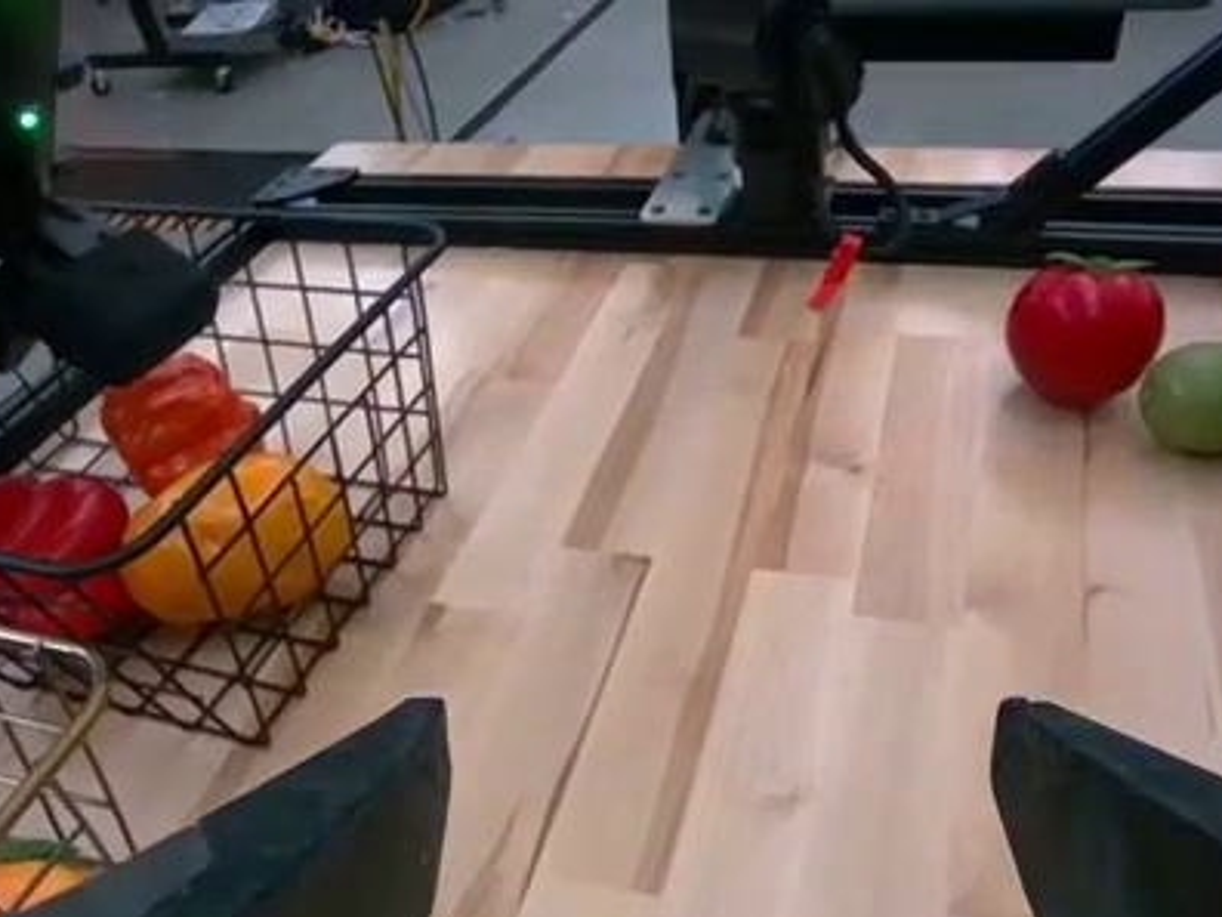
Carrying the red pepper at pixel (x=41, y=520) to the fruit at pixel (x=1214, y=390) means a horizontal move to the right in the frame.
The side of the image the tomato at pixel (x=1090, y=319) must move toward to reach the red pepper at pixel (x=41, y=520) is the left.
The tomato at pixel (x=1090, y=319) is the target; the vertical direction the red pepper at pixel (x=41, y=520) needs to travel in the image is up.
